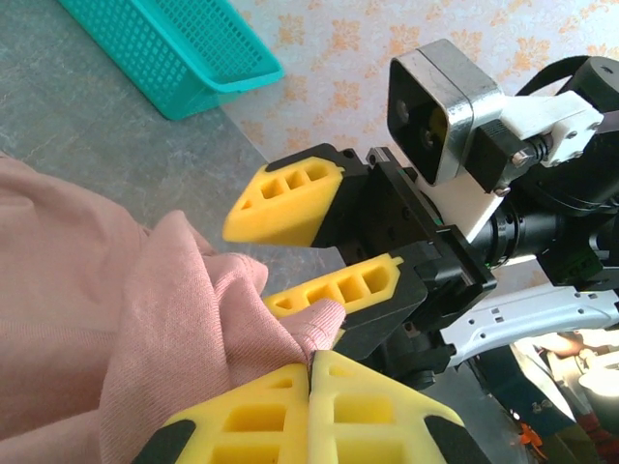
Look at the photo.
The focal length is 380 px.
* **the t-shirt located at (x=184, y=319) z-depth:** 95 mm
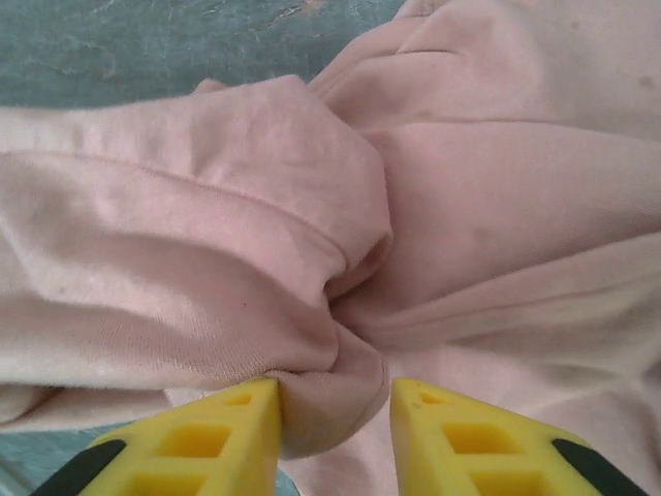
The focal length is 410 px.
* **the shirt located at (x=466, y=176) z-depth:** 133 mm
